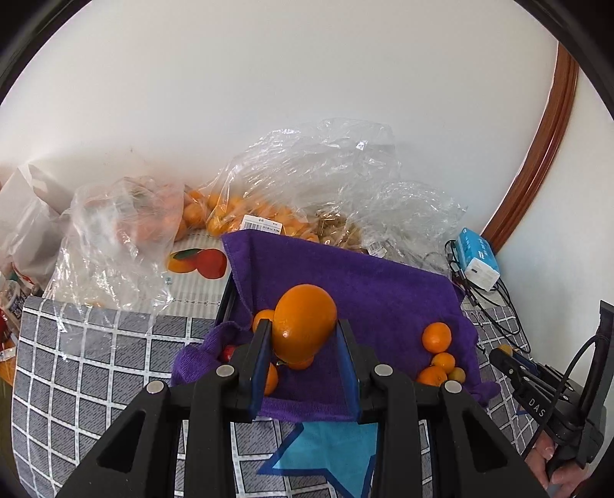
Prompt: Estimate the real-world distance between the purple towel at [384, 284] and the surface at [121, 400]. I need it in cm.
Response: 36.1

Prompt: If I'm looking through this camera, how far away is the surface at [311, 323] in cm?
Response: 10.9

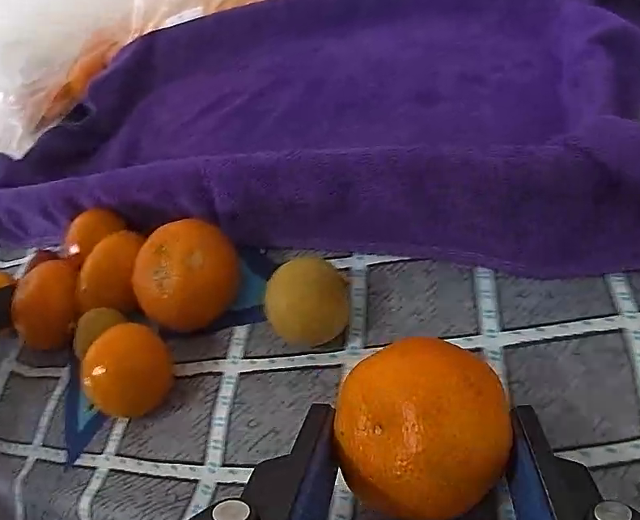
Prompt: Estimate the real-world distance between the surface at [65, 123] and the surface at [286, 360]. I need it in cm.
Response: 25.6

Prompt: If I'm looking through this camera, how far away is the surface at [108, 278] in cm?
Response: 18.6

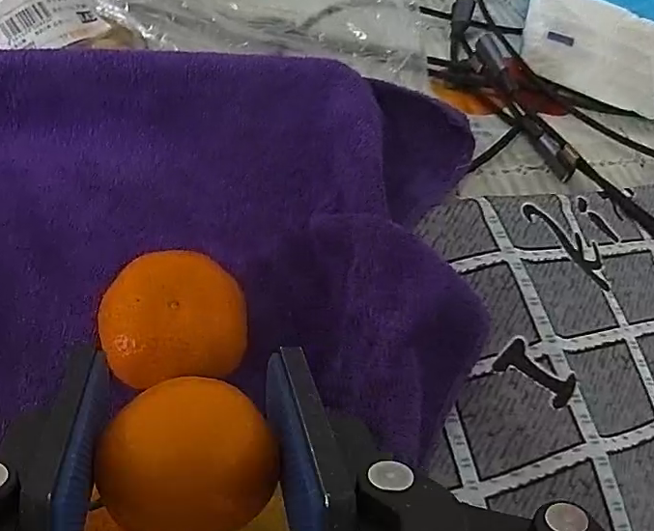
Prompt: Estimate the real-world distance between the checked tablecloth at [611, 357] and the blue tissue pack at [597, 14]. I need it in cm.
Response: 17.4

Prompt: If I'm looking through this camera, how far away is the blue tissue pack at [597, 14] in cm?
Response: 26.6

